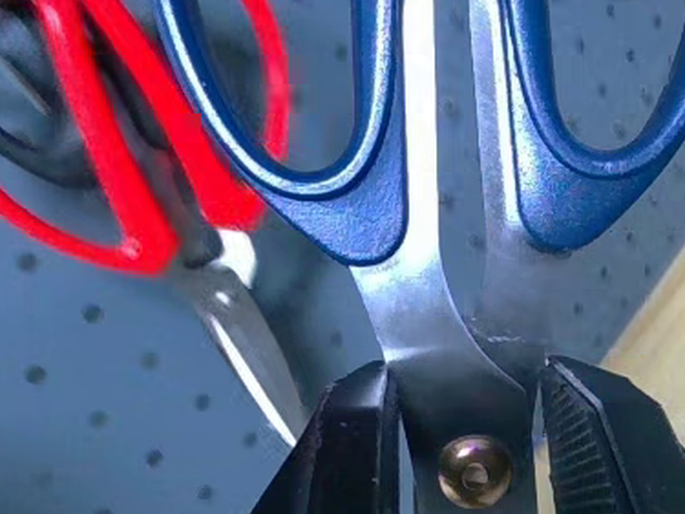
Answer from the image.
In the depth comparison of the spot at (x=48, y=313) and the spot at (x=271, y=191), the closer one is the spot at (x=271, y=191).
Measured point to point, the spot at (x=271, y=191) and the spot at (x=592, y=310) are 29 cm apart.
The depth of the spot at (x=592, y=310) is 35 cm.
In camera coordinates, the spot at (x=674, y=388) has a depth of 32 cm.
The distance between the camera and the spot at (x=30, y=304) comes out to 22 cm.
From the viewpoint of this photo, the spot at (x=488, y=328) is 10 cm away.
